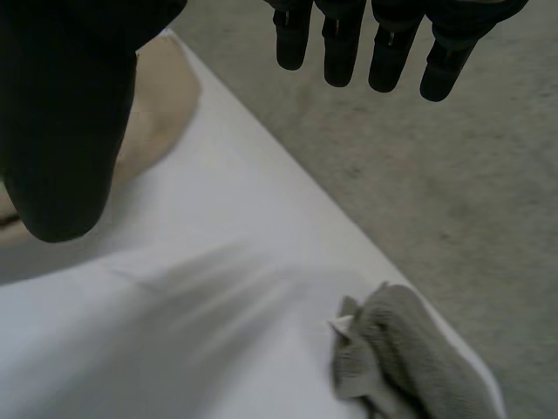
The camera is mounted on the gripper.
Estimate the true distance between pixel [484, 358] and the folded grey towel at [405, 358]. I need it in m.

0.453 m

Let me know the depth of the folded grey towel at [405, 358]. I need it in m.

0.287 m

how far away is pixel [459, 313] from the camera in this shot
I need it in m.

0.629 m

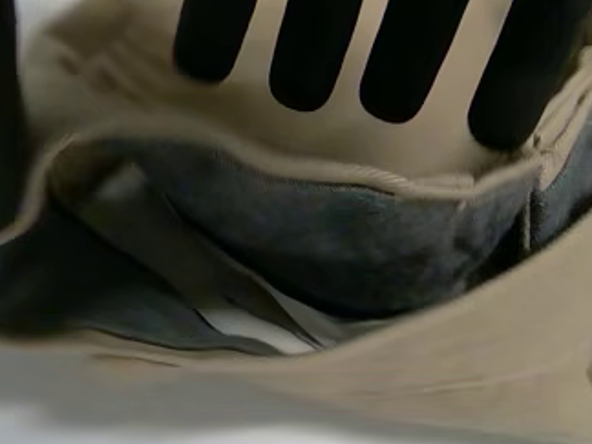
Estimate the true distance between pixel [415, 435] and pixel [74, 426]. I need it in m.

0.100 m

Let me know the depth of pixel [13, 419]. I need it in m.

0.141 m

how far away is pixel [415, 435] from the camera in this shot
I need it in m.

0.204 m

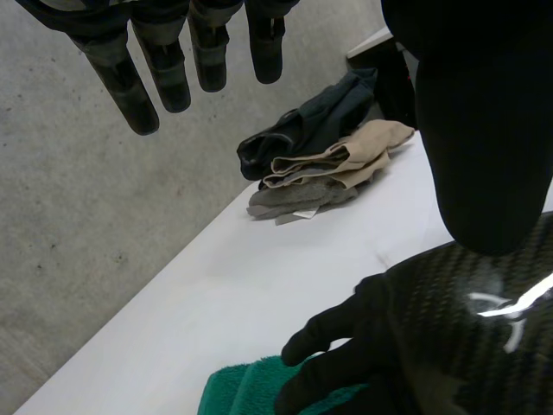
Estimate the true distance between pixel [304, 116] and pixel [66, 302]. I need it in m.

0.508 m

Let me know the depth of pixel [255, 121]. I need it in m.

1.039 m

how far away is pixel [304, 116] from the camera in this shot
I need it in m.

0.505 m

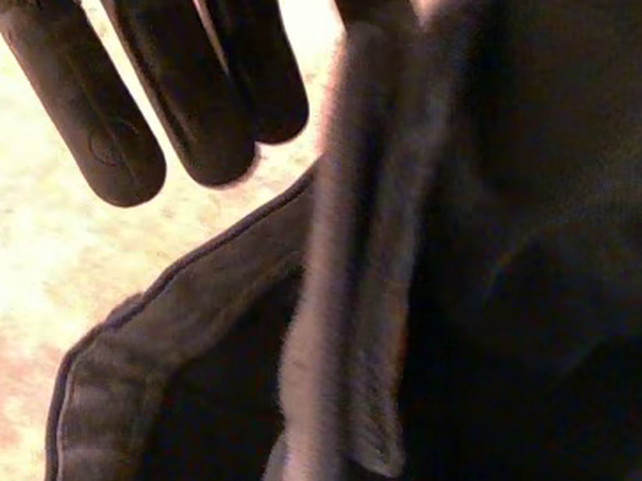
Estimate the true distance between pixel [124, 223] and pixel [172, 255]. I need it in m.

0.042 m

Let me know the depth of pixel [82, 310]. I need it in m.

0.503 m

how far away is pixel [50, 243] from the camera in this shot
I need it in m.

0.498 m

